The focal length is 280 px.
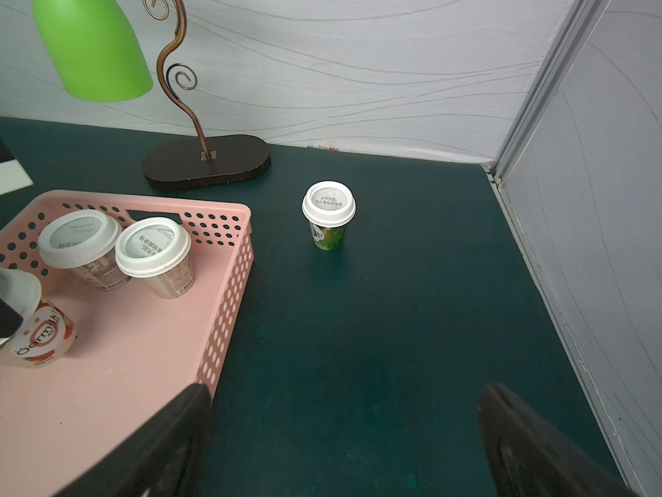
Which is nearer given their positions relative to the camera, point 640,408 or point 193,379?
point 193,379

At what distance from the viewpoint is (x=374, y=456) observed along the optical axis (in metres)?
0.274

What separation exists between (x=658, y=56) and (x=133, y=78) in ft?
1.967

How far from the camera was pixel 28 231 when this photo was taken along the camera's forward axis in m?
0.330

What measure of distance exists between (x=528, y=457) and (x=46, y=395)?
41.0cm

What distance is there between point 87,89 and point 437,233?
1.584ft

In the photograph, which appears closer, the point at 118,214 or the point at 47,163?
the point at 118,214

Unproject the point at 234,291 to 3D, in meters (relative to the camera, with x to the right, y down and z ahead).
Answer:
(-0.113, 0.047, 0.335)

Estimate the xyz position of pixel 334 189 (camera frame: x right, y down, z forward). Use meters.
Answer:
(0.007, -0.077, 0.390)

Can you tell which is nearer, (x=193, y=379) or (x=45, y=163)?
(x=193, y=379)

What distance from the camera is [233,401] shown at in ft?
0.975

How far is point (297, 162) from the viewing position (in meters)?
0.558

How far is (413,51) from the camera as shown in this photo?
1.534 feet

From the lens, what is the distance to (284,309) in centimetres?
36.3

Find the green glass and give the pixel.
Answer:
[93,48]

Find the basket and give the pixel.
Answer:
(140,199)

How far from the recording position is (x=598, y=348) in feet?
1.162

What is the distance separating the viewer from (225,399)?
0.976 feet

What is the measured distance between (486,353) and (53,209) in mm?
556
